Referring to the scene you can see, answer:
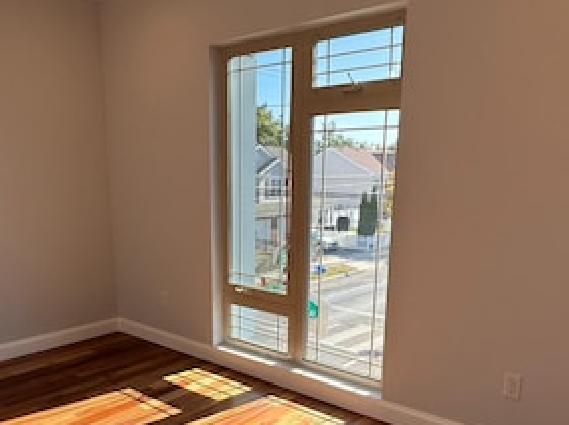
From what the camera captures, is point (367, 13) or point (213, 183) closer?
point (367, 13)

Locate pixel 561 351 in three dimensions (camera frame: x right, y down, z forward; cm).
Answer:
(121, 63, 228)

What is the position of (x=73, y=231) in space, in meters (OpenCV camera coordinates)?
(-1.71, 0.18, 4.07)

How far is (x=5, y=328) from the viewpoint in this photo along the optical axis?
12.0ft

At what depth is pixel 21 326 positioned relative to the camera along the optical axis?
3.76 m

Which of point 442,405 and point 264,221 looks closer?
point 442,405

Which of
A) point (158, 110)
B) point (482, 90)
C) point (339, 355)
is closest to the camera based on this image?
point (482, 90)

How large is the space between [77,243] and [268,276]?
1.69 meters

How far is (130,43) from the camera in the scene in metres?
4.03

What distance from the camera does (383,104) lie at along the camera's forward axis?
289 centimetres

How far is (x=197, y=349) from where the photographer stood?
380cm

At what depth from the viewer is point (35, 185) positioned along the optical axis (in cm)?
382

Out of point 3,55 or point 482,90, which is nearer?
point 482,90

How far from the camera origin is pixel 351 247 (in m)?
3.04

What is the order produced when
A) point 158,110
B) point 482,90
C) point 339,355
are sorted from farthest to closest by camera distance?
point 158,110 → point 339,355 → point 482,90

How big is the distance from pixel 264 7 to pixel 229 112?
0.69 m

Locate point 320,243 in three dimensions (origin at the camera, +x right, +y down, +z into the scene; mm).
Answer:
(213, 222, 3222)

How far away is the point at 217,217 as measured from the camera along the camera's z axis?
12.0ft

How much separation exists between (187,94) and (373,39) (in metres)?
1.36

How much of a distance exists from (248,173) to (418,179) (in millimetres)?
1282

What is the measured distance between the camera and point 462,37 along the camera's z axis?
2.55 meters

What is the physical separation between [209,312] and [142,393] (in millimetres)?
813

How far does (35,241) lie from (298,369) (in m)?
2.22
